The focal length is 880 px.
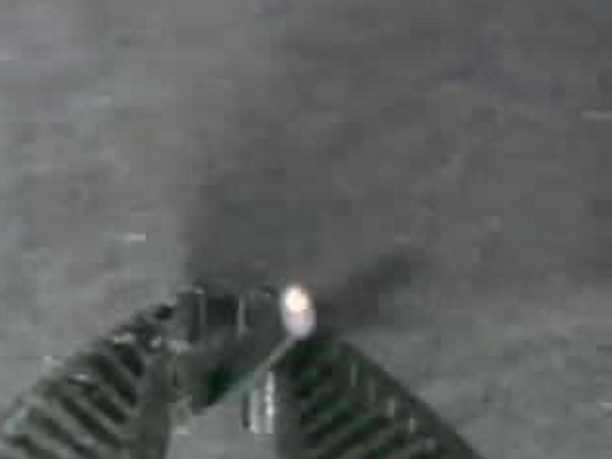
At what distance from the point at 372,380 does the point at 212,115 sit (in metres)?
0.04

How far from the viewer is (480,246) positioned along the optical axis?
0.12 meters

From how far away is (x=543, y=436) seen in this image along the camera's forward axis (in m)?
0.14

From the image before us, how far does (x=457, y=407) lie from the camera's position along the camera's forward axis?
132 mm

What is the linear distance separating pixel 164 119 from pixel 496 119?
0.04 metres

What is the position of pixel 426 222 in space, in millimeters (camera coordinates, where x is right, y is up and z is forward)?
(15, 1, 113)

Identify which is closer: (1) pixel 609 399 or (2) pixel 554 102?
(2) pixel 554 102

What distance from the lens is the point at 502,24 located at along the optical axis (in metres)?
0.10

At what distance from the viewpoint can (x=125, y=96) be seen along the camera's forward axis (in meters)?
0.10

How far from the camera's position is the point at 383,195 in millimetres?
111

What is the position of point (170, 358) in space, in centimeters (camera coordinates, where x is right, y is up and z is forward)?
(-1.8, -1.7, 11.6)

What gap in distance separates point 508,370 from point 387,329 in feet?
0.06

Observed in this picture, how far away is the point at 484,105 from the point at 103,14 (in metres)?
0.04

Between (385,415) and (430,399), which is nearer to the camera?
(385,415)

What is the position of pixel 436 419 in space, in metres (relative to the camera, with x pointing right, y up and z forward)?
(0.015, -0.022, 0.105)

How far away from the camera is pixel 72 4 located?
0.320ft

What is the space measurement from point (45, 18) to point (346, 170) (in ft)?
0.13

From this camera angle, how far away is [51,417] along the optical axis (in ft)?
0.33

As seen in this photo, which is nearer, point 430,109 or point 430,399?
point 430,109

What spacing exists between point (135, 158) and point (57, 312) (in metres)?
0.03

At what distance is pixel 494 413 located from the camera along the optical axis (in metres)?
0.13
